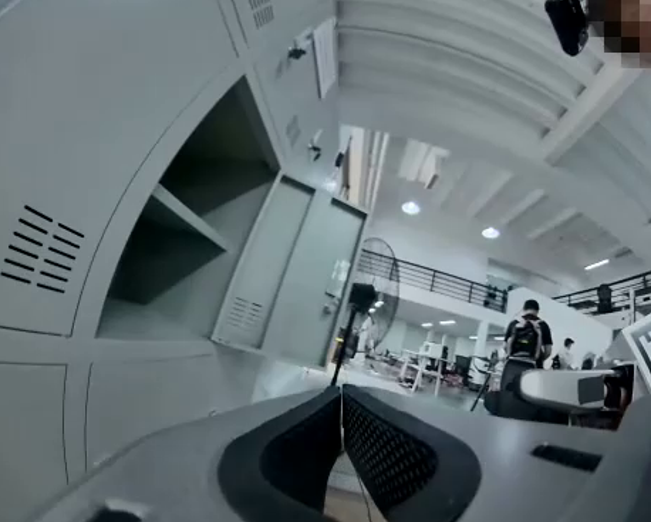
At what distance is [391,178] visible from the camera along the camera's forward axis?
5.029 metres

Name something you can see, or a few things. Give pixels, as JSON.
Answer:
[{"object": "person", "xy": [529, 337]}]

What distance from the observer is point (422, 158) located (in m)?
4.191

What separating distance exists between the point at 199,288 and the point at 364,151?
16.377ft

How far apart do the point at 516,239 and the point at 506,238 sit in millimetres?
319

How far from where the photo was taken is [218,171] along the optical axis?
56.3 centimetres

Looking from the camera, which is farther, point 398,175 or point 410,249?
point 410,249

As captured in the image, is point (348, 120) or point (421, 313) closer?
point (348, 120)

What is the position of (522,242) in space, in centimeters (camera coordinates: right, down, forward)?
(516.6, -59.6, 445.2)

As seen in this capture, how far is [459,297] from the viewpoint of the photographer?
5227 millimetres

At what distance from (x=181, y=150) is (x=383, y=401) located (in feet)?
2.568

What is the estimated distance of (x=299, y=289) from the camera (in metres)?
0.475

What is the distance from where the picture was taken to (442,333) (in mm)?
5052

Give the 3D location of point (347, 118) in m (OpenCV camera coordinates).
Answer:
(0.176, -1.196, 1.638)

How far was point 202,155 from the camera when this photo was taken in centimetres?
56.7

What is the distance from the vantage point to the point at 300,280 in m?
0.480

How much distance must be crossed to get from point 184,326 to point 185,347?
5.10 inches

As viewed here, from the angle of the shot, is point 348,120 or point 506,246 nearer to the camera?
point 348,120
